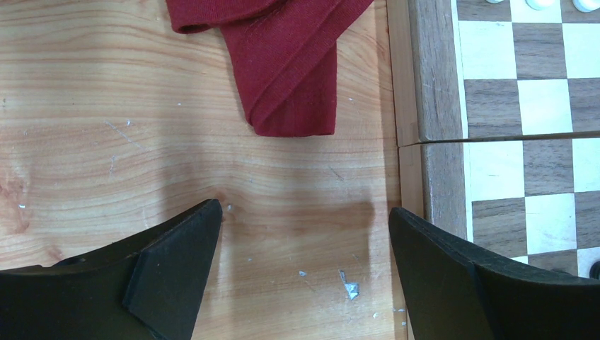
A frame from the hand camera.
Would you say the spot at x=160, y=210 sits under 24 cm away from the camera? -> Yes
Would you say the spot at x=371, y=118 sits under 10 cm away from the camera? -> No
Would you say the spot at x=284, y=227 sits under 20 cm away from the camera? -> Yes
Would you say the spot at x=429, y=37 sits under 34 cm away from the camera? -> Yes
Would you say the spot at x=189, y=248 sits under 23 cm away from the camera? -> Yes
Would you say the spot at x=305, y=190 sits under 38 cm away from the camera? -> Yes
